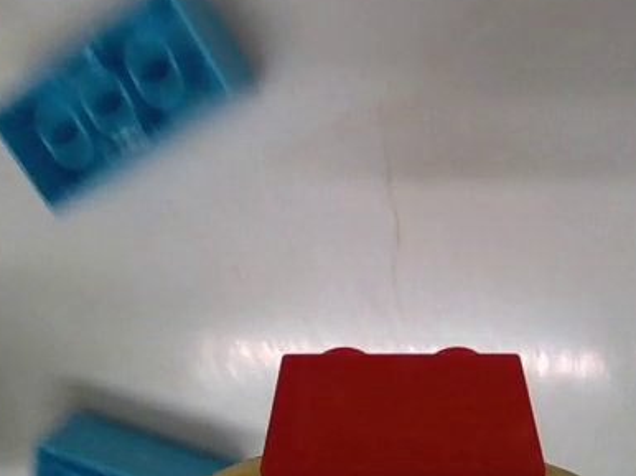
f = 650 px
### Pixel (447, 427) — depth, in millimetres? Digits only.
81

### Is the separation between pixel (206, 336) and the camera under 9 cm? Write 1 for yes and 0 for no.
0

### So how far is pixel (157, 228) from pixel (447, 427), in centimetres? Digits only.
14.3

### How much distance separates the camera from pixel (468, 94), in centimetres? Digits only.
17.0

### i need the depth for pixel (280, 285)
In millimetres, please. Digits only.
199

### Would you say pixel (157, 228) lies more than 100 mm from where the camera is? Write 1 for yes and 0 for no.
1

